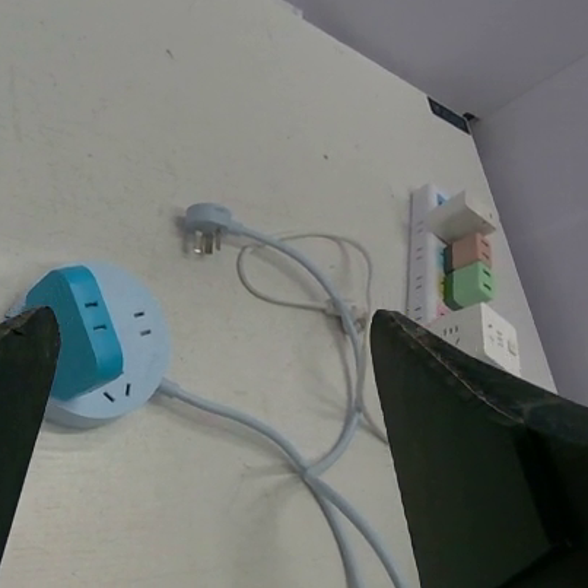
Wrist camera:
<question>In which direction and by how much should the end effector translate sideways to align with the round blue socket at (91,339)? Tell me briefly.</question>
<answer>6.5 cm to the left, approximately.</answer>
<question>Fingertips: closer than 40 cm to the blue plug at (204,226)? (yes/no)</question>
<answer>yes</answer>
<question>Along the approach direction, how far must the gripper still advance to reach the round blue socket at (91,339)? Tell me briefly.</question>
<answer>Close to 6.6 cm.</answer>
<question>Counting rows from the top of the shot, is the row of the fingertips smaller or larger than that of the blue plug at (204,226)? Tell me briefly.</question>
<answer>The row number is larger for the fingertips.</answer>
